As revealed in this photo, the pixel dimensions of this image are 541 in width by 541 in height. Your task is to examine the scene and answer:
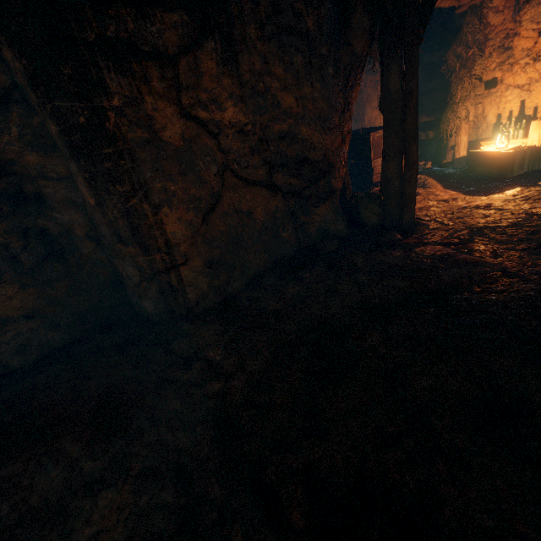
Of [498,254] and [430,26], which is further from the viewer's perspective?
[430,26]

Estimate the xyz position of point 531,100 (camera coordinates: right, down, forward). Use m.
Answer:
(6.46, -4.22, 6.70)

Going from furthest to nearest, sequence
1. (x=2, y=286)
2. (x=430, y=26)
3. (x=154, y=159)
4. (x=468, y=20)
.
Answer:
1. (x=430, y=26)
2. (x=468, y=20)
3. (x=2, y=286)
4. (x=154, y=159)

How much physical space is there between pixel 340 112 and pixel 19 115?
181 inches

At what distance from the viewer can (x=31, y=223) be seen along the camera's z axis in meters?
4.33

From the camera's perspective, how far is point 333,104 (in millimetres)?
4234

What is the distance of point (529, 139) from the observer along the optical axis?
630cm

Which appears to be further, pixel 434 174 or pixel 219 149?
pixel 434 174

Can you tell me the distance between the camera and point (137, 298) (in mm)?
4340

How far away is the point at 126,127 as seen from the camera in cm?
315

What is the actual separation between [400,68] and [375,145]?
3501mm

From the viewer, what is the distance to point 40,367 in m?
3.85

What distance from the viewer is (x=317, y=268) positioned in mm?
4441

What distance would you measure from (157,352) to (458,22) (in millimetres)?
9886

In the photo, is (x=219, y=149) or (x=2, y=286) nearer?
(x=219, y=149)

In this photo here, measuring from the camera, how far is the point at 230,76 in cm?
345

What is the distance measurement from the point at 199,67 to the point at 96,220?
92.8 inches

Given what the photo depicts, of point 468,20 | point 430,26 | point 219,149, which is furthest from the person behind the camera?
point 430,26

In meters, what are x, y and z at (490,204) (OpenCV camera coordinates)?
(4.25, -1.26, 5.22)

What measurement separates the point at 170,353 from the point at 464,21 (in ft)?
31.7

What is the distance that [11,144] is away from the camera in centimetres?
374

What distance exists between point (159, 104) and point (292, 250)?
3096 mm

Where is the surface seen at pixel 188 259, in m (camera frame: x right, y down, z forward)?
(-1.14, -0.15, 3.79)
